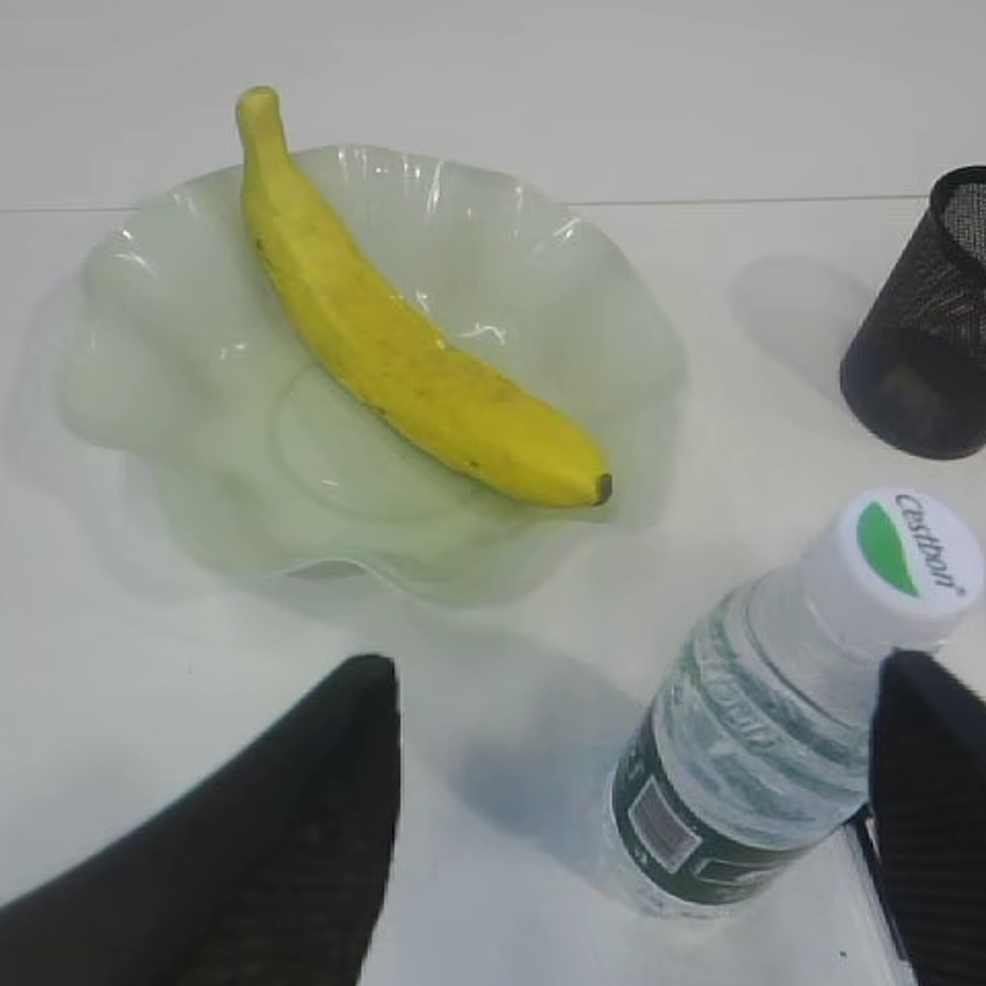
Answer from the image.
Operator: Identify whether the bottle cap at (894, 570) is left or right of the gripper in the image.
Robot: For the bottle cap at (894, 570), it's right.
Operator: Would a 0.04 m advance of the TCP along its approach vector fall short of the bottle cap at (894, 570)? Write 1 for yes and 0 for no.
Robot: 1
